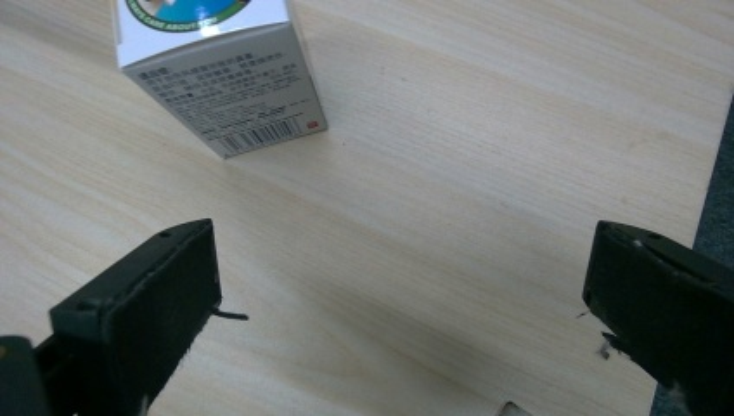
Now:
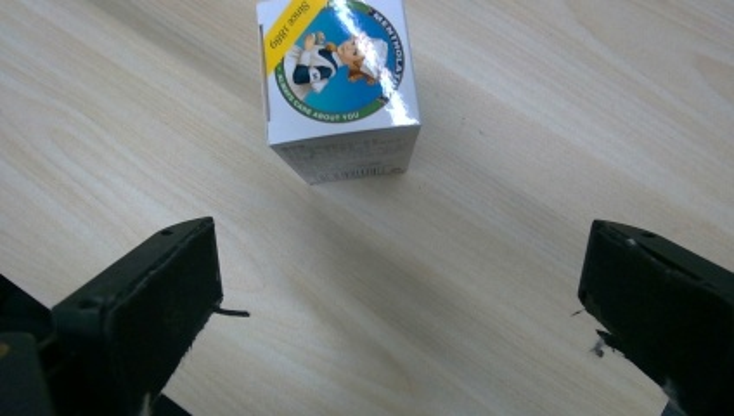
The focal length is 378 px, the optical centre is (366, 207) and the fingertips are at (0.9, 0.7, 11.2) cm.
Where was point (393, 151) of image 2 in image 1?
[287, 82]
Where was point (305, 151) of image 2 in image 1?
[175, 82]
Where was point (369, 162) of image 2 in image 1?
[269, 107]
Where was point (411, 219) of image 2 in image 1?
[339, 178]
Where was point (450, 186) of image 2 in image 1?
[378, 137]
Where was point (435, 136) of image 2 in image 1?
[353, 89]
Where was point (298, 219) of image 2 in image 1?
[215, 197]
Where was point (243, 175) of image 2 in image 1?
[152, 162]
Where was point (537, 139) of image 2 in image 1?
[465, 77]
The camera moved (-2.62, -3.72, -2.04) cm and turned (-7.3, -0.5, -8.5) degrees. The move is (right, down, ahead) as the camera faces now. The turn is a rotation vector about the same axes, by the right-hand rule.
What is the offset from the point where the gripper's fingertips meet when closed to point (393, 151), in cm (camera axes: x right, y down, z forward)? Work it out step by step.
Same point in image 1: (287, 82)
Lens distortion: small
With the camera's turn undone = (287, 82) rotated by (7.3, 0.5, 8.5) degrees = (310, 15)
Disparity in y = 15 - 151 = -136 px
Pixels from centre = 15 - 207 = -192 px
Depth = (focal length * move down - pixels from centre * move ahead) / disparity = (378 * (-3.72) - (-192) * (-2.04)) / (-136) = (-1406.16 - 391.68) / (-136) = -1797.84 / (-136) = 13.2 cm
Right of the camera = (x - centre x) * depth / focal length = (393 - 366) * 13.2 / 378 = 0.9 cm
Down from the camera = (y - centre y) * depth / focal length = (151 - 207) * 13.2 / 378 = -2.0 cm
From the fingertips = (right, down, depth) - fingertips = (0.9, -2.0, 13.2) - (0.9, 0.7, 11.2) = (0.0, -2.7, 2.0) cm
Between the fingers? no
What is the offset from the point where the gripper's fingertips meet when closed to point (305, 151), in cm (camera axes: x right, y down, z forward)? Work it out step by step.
Same point in image 1: (175, 82)
Lens distortion: small
With the camera's turn undone = (175, 82) rotated by (7.3, 0.5, 8.5) degrees = (194, -2)
Disparity in y = -2 - 151 = -153 px
Pixels from centre = -2 - 207 = -209 px
Depth = (focal length * move down - pixels from centre * move ahead) / disparity = (378 * (-3.72) - (-209) * (-2.04)) / (-153) = (-1406.16 - 426.36) / (-153) = -1832.52 / (-153) = 12.0 cm
Right of the camera = (x - centre x) * depth / focal length = (305 - 366) * 12.0 / 378 = -1.9 cm
Down from the camera = (y - centre y) * depth / focal length = (151 - 207) * 12.0 / 378 = -1.8 cm
From the fingertips = (right, down, depth) - fingertips = (-1.9, -1.8, 12.0) - (0.9, 0.7, 11.2) = (-2.8, -2.5, 0.8) cm
Between the fingers? no
